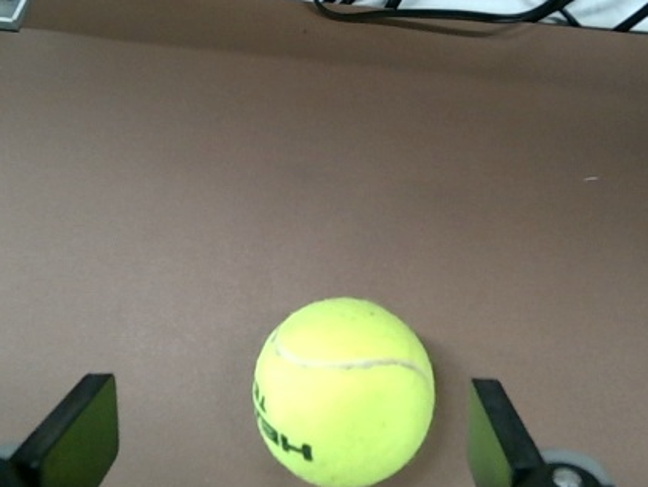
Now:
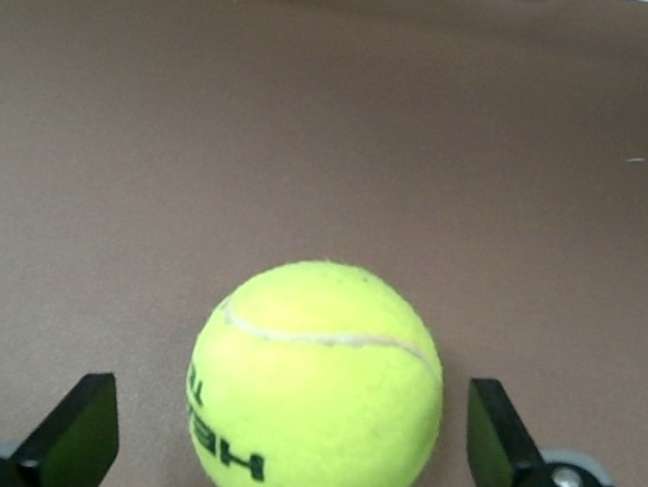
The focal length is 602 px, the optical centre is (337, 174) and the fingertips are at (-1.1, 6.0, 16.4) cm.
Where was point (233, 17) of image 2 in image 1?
[253, 75]
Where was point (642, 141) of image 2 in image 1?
[596, 162]
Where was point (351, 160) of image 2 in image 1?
[358, 194]
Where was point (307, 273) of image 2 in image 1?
[330, 313]
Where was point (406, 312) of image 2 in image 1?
[403, 335]
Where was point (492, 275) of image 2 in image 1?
[475, 284]
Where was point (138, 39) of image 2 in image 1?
[178, 102]
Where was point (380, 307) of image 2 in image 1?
[383, 336]
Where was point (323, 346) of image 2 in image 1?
[344, 369]
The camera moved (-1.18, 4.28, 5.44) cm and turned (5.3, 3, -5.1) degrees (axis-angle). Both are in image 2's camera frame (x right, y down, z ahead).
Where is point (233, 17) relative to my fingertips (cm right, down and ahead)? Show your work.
Match in image 1: (253, 75)
Lens distortion: small
Corrected for the turn = (253, 75) rotated by (-5.3, -3, 5.1) degrees = (228, 122)
Shift in y = 122 − 17 = 105 px
Pixels from centre = 122 − 174 = -52 px
Depth = (focal length × move down − pixels from centre × move ahead) / shift = (602 × 4.28 − (-52) × 5.44) / 105 = (2576.56 − (-282.88)) / 105 = 2859.44 / 105 = 27.2 cm
Right of the camera = (x − centre x) × depth / focal length = (233 − 337) × 27.2 / 602 = -4.7 cm
Down from the camera = (y − centre y) × depth / focal length = (17 − 174) × 27.2 / 602 = -7.1 cm
Offset = (right, down, depth) − fingertips = (-4.7, -7.1, 27.2) − (-1.1, 6.0, 16.4) = (-3.6, -13.1, 10.8) cm
Between the fingers? no
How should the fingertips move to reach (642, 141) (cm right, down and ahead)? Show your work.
Match in image 1: (596, 162)
Lens distortion: small
Corrected for the turn = (596, 162) rotated by (-5.3, -3, 5.1) degrees = (558, 239)
Shift in y = 239 − 141 = 98 px
Pixels from centre = 239 − 174 = 65 px
Depth = (focal length × move down − pixels from centre × move ahead) / shift = (602 × 4.28 − 65 × 5.44) / 98 = (2576.56 − 353.6) / 98 = 2222.96 / 98 = 22.7 cm
Right of the camera ≈ 11.6 cm
Down from the camera ≈ -1.3 cm
Offset = (right, down, depth) − fingertips = (11.6, -1.3, 22.7) − (-1.1, 6.0, 16.4) = (12.7, -7.3, 6.3) cm
Between the fingers? no
